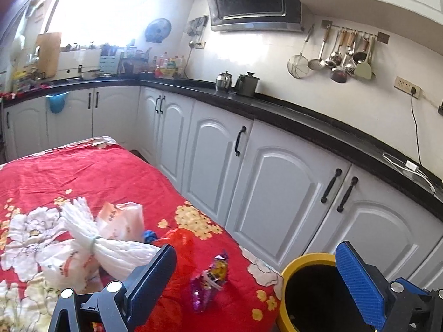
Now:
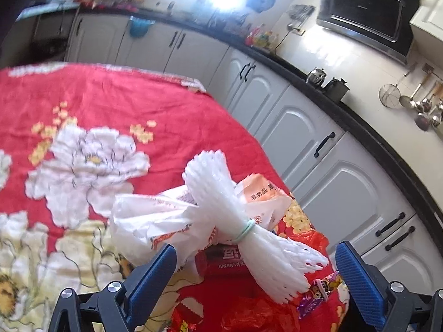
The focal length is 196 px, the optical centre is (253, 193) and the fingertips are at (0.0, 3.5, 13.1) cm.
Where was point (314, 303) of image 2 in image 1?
[208, 294]
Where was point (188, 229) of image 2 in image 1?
[73, 255]
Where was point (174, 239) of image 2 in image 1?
[73, 265]
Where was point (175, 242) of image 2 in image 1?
[76, 266]
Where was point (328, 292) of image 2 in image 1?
[215, 280]
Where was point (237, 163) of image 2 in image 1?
[135, 196]
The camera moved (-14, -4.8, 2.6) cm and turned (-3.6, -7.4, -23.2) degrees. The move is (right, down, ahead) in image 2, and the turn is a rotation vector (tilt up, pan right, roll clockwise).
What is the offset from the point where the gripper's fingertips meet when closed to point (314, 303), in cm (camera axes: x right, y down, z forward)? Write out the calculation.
Match in image 1: (208, 294)
Lens distortion: too large to triangulate
Estimated depth ≈ 19.8 cm
Right of the camera ≈ 7.2 cm
Down from the camera ≈ 13.1 cm
From the fingertips = (right, down, depth) − fingertips = (7.2, 13.1, 19.8) − (0.0, 3.5, 13.1) = (7.2, 9.6, 6.7) cm
Between the fingers? no
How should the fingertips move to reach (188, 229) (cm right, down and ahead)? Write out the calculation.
Match in image 1: (73, 255)
Lens distortion: too large to triangulate
Estimated depth ≈ 14.1 cm
Right of the camera ≈ -4.9 cm
Down from the camera ≈ 2.7 cm
From the fingertips = (right, down, depth) − fingertips = (-4.9, 2.7, 14.1) − (0.0, 3.5, 13.1) = (-4.9, -0.8, 1.0) cm
Between the fingers? maybe
